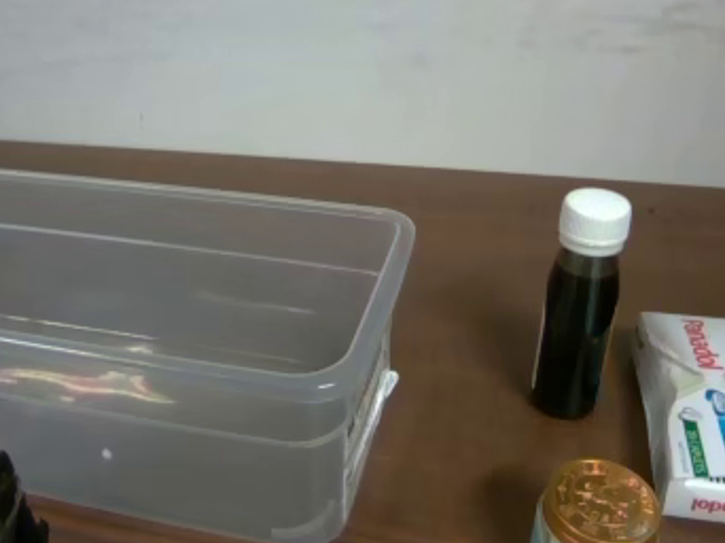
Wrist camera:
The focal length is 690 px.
Q1. distance left right from fingers to the box seen at [706, 410] (centimetres)?
A1. 15.8 right

Q2. Quick one: gripper-relative move to the small jar, all three components (centimetres)?
A2. 8.3 right; 11.1 down; 10.0 forward

Q3. Report the distance the box seen at [706, 410] lies ahead of the fingertips along the gripper's heading. I need it in centimetres.
A3. 17.5

